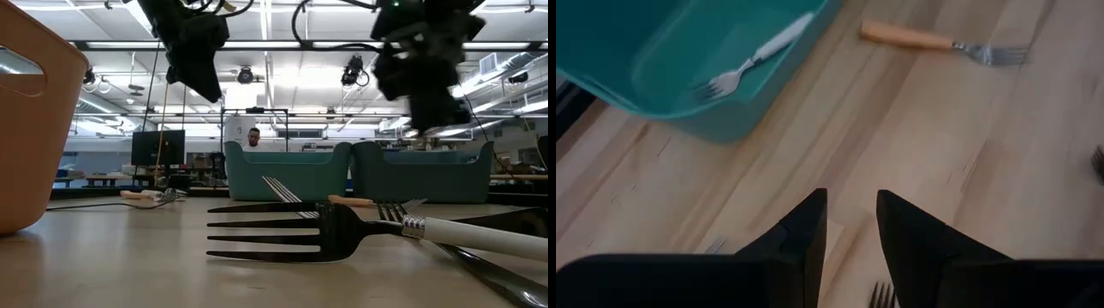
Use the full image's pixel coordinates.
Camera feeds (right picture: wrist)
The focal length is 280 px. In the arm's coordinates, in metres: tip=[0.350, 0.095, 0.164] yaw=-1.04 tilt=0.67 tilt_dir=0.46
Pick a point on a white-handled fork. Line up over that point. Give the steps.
White-handled fork: pixel (758, 58)
Where the gripper would land: (832, 231)
Gap right in the image ≈ -0.083 m
Gap up in the image ≈ 0.180 m
Image right, in the arm's axes = (cos(yaw), sin(yaw)) = (cos(-1.04), sin(-1.04)) = (0.506, -0.862)
Image up, in the arm's axes = (-sin(yaw), cos(yaw)) = (0.862, 0.506)
Move = gap right · image right + gap up · image up = -0.083 · (0.506, -0.862) + 0.180 · (0.862, 0.506) = (0.113, 0.163) m
Goal = tip + move = (0.350, 0.095) + (0.113, 0.163) = (0.463, 0.258) m
Distance to move = √(0.113² + 0.163²) = 0.198 m
Lined up to begin with (within 0.02 m)? 0.198 ≥ 0.02, so no
